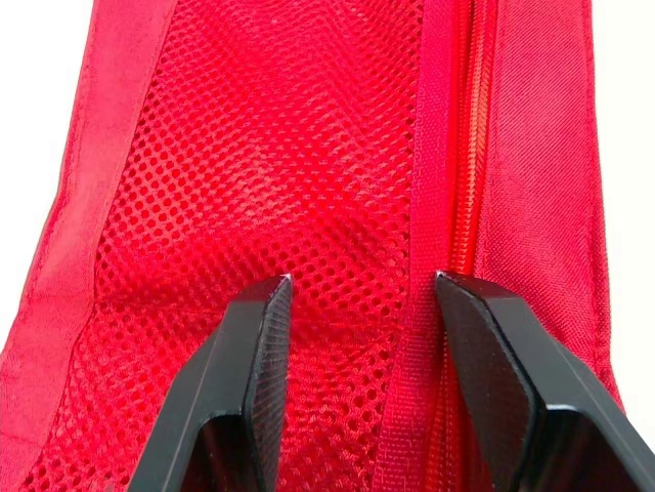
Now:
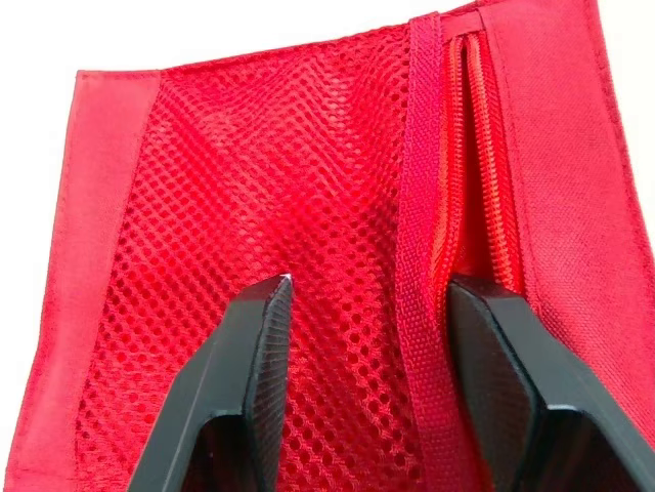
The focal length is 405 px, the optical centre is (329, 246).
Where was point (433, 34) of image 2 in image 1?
out of view
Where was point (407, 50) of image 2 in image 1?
out of view
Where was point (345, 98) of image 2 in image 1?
out of view
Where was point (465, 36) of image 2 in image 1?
out of view
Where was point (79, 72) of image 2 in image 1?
out of view
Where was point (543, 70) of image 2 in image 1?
out of view
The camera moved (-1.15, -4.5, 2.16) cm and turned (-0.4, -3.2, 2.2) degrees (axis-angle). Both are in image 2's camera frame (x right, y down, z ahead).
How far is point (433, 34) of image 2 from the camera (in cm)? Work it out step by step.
In image 1: out of view, so can't triangulate
Depth by eye ≈ 10.6 cm
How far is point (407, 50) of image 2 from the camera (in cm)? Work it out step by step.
In image 1: out of view, so can't triangulate
Depth by eye ≈ 11.0 cm
